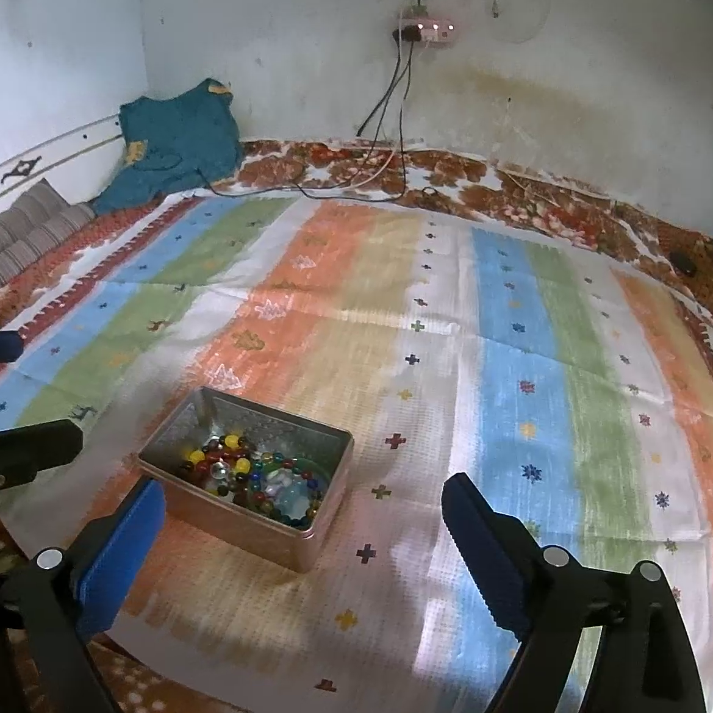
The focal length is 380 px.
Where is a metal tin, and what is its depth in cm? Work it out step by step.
Position in the image: (207, 414)
Opposite edges: (215, 536), (270, 407)
Span in the image = sqrt((270 - 215)**2 + (536 - 407)**2) = 140 px
Actual span ~ 10.9 cm
Depth = focal length * actual span / span in the image = 380 * 10.9 / 140 = 29.6 cm
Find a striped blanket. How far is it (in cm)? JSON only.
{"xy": [522, 361], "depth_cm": 40.1}
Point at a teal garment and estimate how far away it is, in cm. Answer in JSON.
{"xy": [189, 133], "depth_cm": 91.7}
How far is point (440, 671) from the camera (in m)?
0.18
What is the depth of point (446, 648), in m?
0.20
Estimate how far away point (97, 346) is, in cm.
44.4
